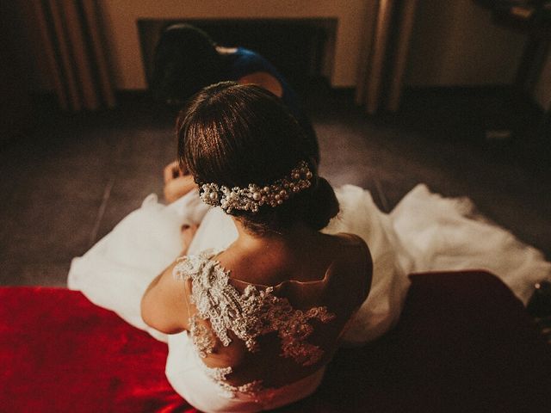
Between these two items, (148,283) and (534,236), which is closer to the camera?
(148,283)

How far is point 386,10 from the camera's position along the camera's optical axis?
3.06 m

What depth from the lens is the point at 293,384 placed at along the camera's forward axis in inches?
41.5

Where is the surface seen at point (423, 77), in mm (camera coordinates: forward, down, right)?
(3664, -1041, 1186)

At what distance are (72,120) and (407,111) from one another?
250 centimetres

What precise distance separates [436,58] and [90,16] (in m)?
2.55

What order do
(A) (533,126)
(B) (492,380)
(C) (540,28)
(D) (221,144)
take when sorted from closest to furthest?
(D) (221,144) → (B) (492,380) → (C) (540,28) → (A) (533,126)

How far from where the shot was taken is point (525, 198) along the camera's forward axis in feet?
8.36

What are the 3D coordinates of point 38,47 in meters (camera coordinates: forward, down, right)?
(3.31, -1.15, -1.72)

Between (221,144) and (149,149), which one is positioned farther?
(149,149)

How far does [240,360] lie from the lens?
91 centimetres

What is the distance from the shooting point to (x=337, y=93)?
3.70 meters

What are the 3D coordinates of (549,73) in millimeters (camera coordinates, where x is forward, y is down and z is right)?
(3270, -953, 1965)

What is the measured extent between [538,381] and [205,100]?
3.56 feet

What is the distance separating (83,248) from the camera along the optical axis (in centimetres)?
219

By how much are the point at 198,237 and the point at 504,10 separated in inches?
101

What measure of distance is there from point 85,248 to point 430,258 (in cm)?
158

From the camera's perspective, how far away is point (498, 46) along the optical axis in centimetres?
356

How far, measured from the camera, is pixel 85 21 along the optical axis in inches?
123

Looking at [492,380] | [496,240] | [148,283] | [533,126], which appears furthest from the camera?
[533,126]

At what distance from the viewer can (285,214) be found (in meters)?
0.78

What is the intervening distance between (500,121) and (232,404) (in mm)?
3042

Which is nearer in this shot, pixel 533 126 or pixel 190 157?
pixel 190 157
